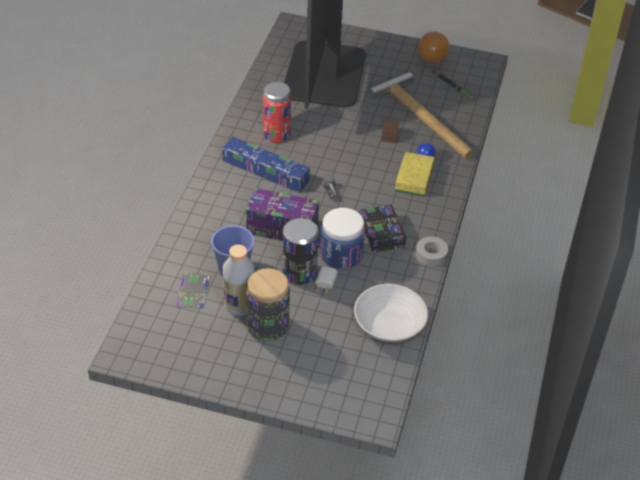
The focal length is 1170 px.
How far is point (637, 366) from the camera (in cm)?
304.7
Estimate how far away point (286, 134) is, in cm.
251.9
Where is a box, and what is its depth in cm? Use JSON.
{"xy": [266, 164], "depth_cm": 242.5}
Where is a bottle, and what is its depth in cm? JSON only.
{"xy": [236, 280], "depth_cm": 211.9}
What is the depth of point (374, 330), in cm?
216.9
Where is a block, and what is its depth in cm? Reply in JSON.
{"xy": [390, 132], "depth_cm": 252.4}
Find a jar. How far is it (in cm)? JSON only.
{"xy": [276, 112], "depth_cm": 246.4}
